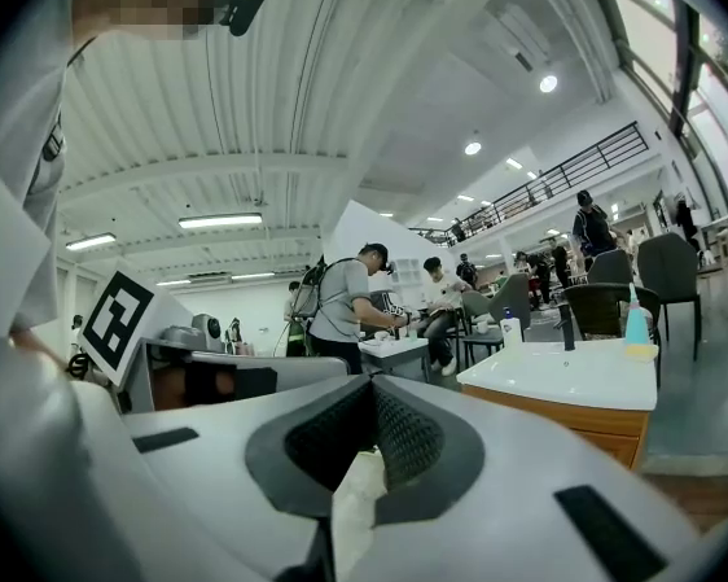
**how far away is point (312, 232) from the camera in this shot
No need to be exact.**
~376 cm

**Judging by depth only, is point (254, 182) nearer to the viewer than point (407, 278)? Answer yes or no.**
yes

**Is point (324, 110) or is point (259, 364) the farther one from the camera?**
point (324, 110)

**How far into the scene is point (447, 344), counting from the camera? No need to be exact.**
~178 cm

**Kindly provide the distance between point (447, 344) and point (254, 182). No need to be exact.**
~298 cm

